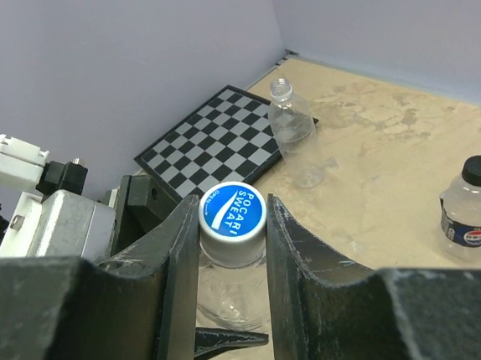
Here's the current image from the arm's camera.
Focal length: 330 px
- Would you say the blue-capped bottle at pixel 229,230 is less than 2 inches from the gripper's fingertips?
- Yes
